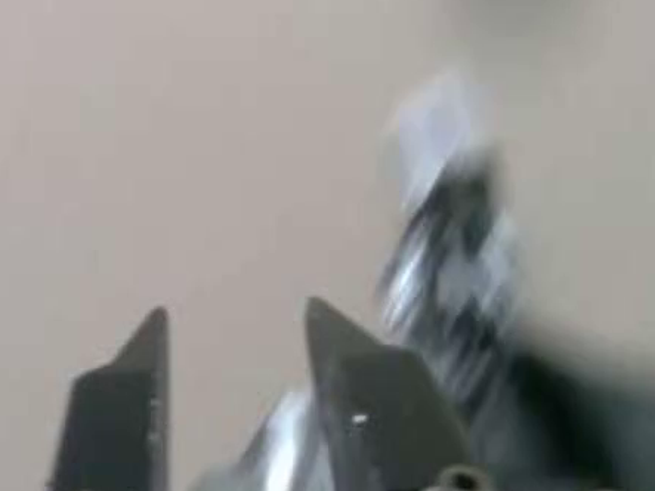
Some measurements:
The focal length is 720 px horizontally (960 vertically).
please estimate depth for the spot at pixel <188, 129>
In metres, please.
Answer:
0.486 metres
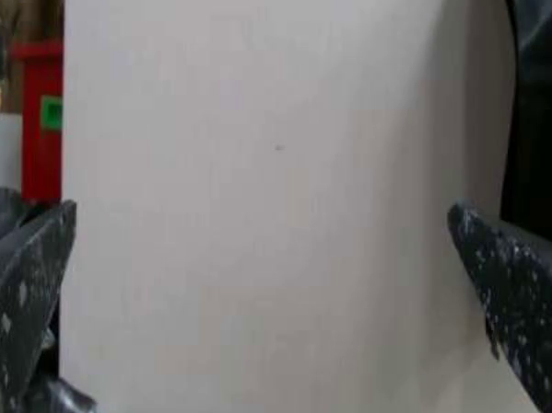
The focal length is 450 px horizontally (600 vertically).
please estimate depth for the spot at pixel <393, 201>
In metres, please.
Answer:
0.496 metres
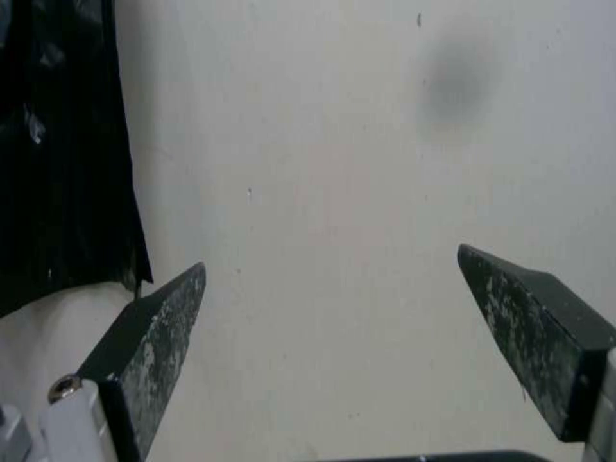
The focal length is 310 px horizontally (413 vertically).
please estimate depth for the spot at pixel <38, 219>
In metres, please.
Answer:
0.351 metres
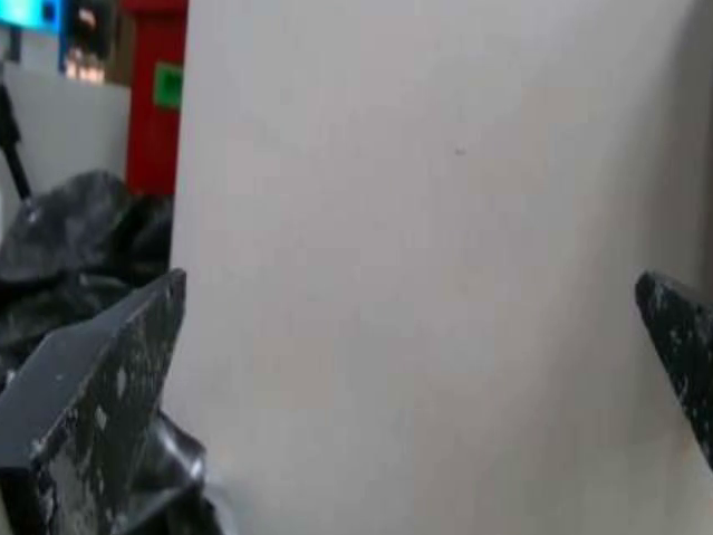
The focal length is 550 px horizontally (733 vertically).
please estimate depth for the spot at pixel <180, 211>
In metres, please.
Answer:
0.548 metres
